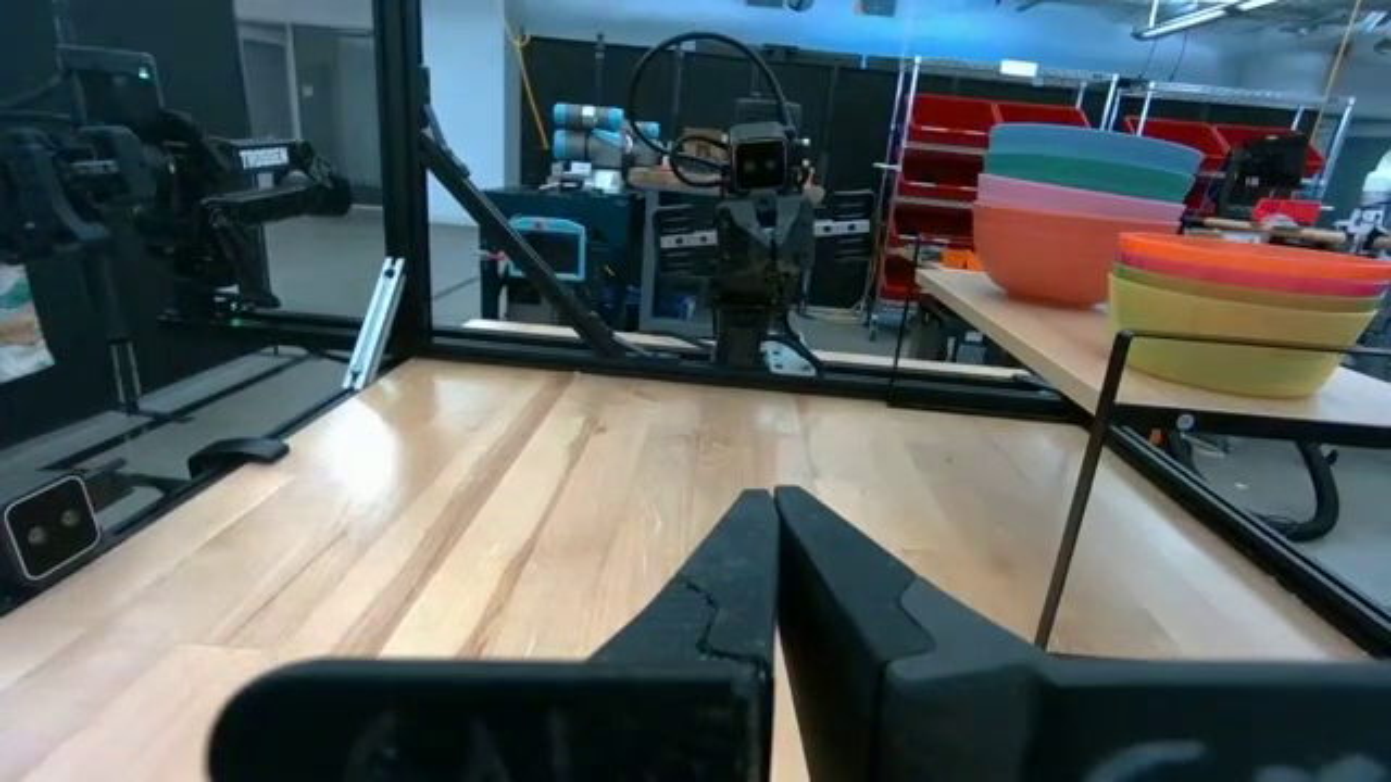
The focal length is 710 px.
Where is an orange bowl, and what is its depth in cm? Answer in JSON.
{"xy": [1046, 250], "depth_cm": 50.4}
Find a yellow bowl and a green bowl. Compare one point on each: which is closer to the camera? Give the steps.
Yellow bowl: pixel (1224, 368), depth ≈ 33.1 cm
Green bowl: pixel (1074, 172), depth ≈ 47.7 cm
Comparison: 33.1 < 47.7
Answer: yellow bowl
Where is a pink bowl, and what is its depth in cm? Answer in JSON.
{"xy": [1016, 194], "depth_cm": 50.7}
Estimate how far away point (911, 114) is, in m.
3.89
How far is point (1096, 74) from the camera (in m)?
3.96
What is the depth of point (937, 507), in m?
0.52
